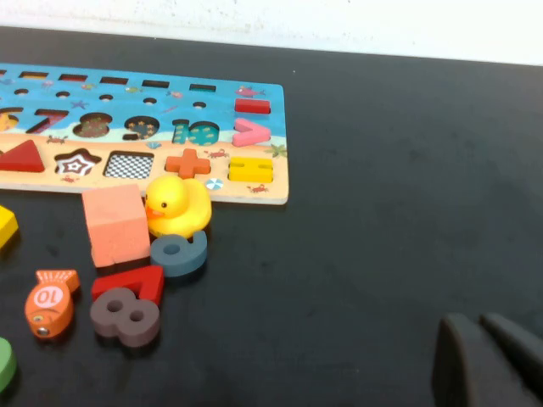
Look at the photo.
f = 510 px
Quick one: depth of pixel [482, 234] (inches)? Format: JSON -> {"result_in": 13.6}
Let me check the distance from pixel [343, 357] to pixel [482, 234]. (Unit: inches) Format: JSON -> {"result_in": 5.7}
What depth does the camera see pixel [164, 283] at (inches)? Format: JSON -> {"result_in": 11.4}
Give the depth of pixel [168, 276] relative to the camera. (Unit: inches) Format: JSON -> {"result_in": 11.5}
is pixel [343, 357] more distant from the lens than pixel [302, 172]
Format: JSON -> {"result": false}
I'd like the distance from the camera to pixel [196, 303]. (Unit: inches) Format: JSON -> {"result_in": 11.1}
